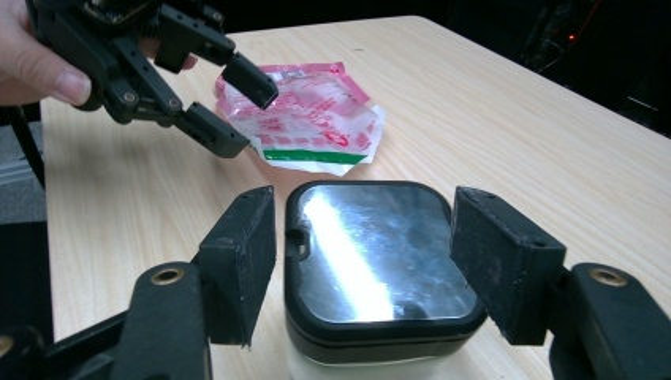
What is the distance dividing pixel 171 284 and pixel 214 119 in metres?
0.159

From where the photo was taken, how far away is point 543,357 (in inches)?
7.80

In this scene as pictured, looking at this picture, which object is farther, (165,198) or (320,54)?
(320,54)

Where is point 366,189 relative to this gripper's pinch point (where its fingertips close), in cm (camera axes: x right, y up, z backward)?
(0.6, 0.7, -5.3)

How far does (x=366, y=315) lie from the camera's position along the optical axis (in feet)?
0.382

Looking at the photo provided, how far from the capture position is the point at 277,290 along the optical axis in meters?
0.212

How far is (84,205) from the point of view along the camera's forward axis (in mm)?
244

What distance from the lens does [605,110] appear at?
44.3 cm

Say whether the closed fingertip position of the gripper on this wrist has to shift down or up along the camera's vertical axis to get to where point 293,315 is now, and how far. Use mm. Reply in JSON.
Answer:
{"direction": "down", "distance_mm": 36}

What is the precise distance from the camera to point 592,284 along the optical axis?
0.060 meters

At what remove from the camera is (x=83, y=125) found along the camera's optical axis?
1.011 ft

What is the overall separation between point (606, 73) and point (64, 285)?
195.1 centimetres

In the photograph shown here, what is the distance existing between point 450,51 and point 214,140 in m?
0.452

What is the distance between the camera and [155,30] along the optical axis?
8.45 inches

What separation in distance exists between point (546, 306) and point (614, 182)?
0.347m

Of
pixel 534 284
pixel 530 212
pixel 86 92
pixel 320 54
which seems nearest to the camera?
pixel 534 284

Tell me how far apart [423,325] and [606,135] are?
1.358 feet

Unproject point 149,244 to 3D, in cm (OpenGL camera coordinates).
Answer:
(-12.2, -3.6, -22.6)

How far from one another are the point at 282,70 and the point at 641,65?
1.671 meters

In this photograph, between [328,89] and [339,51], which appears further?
[339,51]

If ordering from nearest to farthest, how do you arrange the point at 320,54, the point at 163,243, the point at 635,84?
1. the point at 163,243
2. the point at 320,54
3. the point at 635,84

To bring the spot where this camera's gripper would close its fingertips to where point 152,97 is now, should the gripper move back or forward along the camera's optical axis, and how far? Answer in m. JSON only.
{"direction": "forward", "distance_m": 0.077}

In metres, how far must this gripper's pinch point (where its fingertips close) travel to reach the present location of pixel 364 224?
0.037

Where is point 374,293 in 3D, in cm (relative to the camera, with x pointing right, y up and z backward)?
(1.4, -3.7, -12.3)

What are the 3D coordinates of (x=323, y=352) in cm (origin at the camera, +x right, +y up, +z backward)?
(-0.4, -5.3, -11.2)

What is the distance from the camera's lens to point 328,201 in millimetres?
156
